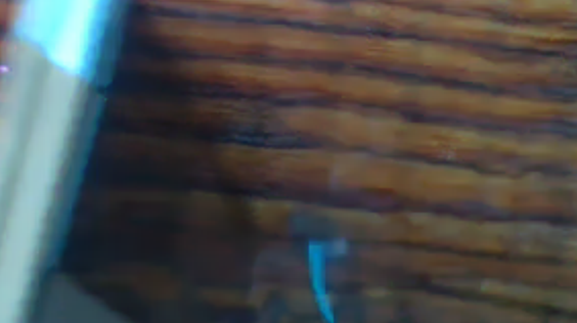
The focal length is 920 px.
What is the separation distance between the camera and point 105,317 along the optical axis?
0.372 m

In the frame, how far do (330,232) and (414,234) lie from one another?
42 mm

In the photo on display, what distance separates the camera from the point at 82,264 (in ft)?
1.564

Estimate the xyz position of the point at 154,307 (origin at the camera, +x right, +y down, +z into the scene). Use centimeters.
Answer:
(-6.7, 7.4, 47.5)

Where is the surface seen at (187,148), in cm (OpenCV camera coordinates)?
(-5.1, -0.7, 46.8)

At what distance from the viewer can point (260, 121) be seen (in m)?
0.464

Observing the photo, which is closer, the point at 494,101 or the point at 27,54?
the point at 27,54

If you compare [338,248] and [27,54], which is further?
[338,248]

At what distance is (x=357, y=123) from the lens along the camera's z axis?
460mm

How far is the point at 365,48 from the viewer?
18.01 inches

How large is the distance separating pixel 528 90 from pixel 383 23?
0.261 feet

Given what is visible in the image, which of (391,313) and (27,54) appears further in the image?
(391,313)

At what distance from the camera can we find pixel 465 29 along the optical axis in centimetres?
45.3

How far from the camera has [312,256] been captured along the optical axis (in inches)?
18.33

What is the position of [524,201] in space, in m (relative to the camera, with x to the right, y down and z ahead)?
(0.117, 0.020, 0.454)

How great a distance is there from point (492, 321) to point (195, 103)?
0.605 feet

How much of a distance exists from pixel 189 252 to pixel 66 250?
0.062 meters

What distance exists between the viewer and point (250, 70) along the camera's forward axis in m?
0.463

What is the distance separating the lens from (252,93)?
0.464m

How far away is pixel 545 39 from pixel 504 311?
0.137 m

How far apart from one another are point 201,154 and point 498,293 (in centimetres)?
16.4
